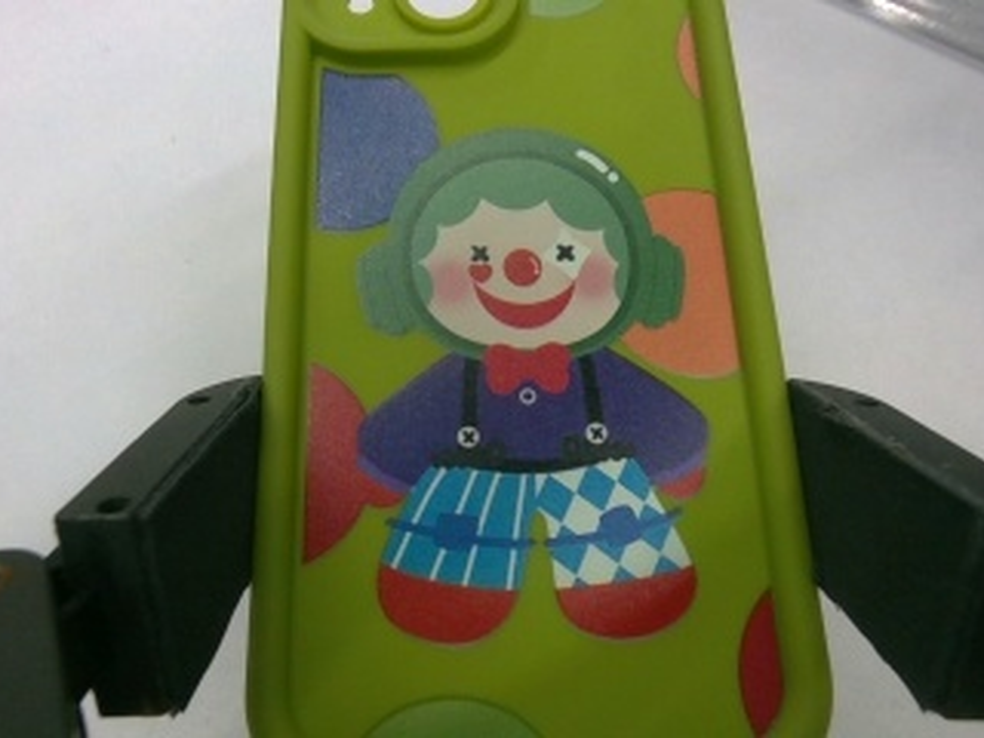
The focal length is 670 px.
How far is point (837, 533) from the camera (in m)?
0.081
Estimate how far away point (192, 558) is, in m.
0.070
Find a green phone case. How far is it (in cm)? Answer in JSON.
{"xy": [524, 370], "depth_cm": 9.1}
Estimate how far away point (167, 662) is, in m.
0.065
